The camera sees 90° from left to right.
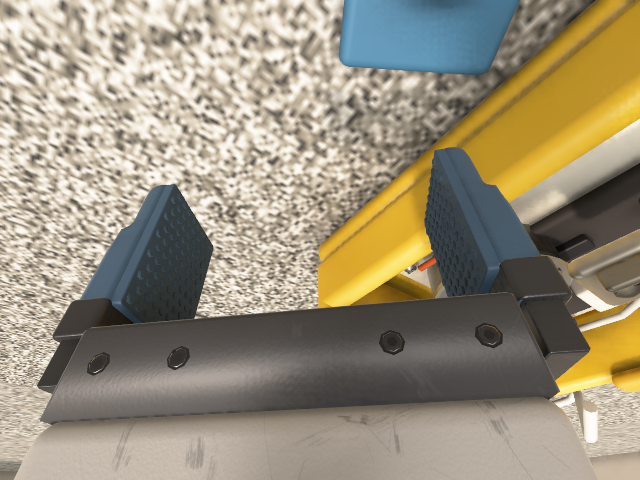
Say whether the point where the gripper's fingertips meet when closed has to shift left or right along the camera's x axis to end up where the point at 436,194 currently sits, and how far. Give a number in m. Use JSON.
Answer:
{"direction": "right", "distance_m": 0.045}

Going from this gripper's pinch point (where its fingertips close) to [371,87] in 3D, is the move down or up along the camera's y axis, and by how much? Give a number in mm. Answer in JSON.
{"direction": "up", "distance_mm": 94}

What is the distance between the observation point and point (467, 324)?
0.202 feet

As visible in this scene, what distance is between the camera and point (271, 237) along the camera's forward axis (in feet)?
1.127

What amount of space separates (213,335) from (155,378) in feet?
0.043

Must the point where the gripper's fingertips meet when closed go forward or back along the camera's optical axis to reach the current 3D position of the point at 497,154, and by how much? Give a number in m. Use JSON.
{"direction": "forward", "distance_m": 0.067}

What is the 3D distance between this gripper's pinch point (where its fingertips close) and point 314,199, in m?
0.176

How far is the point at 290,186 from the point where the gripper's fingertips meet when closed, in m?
0.167

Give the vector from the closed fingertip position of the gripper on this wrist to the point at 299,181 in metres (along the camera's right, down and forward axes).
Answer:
(-0.014, -0.038, 0.158)

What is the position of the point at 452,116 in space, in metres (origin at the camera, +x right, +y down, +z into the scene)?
(0.101, -0.094, 0.244)

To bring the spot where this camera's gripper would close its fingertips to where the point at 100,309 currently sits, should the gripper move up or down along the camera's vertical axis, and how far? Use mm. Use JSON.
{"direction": "down", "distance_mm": 33}

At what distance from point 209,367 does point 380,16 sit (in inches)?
7.97

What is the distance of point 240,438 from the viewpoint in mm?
54

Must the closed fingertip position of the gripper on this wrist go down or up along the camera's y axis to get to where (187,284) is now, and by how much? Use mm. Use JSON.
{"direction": "down", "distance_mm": 31}

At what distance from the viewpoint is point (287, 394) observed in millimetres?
58

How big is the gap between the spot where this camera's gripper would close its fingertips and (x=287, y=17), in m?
0.138

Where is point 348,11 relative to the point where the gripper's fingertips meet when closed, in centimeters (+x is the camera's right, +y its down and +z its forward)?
(2.1, -11.6, 5.2)

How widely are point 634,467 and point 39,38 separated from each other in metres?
2.379

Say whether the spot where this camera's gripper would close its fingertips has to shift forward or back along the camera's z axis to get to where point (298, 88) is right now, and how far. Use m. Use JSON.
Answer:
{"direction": "forward", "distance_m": 0.096}

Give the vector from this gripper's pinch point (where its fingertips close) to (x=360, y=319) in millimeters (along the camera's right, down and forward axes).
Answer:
(13, 31, -65)
